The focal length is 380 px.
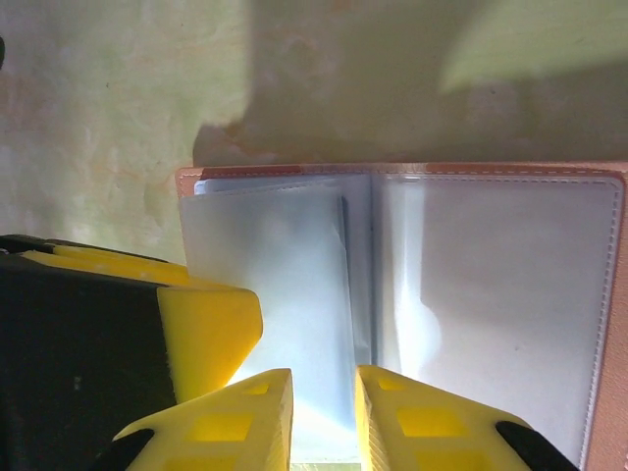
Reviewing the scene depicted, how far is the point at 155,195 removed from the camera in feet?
0.568

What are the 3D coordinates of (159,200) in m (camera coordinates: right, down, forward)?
(-0.071, -0.016, 0.173)

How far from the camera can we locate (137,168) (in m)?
0.174

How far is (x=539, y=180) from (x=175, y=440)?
0.097m

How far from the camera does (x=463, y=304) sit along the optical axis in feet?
0.353

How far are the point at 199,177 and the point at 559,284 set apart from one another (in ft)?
0.427

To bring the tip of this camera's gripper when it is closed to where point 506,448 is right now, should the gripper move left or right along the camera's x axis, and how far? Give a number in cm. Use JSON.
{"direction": "right", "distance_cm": 2.6}

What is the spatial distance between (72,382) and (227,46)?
0.118 metres

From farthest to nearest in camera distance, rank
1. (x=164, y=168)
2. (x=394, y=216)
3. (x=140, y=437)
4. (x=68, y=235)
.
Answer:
(x=68, y=235) → (x=164, y=168) → (x=394, y=216) → (x=140, y=437)

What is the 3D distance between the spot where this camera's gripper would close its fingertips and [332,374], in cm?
3.9

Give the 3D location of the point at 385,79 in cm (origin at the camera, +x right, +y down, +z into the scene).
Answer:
(2.1, -4.8, 11.6)

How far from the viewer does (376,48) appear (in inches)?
4.54

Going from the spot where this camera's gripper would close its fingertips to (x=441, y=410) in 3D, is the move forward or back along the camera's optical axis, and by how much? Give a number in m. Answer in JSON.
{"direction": "back", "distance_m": 0.023}

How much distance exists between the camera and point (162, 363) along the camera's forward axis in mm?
87

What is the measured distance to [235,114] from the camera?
0.472 feet

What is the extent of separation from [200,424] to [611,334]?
94 mm

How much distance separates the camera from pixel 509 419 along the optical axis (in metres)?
0.064

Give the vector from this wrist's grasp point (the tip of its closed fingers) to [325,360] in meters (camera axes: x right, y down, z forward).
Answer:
(0.001, 0.006, 0.036)

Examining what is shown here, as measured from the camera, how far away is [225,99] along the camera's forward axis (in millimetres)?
144

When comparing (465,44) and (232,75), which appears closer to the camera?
(465,44)

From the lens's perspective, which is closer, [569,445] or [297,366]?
[569,445]

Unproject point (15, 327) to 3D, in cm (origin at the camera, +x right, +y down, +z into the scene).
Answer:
(-6.0, 1.8, 7.6)

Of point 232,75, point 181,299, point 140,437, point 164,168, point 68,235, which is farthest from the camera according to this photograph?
point 68,235

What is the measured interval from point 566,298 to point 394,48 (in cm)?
8.3

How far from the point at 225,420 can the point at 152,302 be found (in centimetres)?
3.1

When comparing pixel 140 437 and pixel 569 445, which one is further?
pixel 569 445

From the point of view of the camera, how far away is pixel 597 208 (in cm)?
8.8
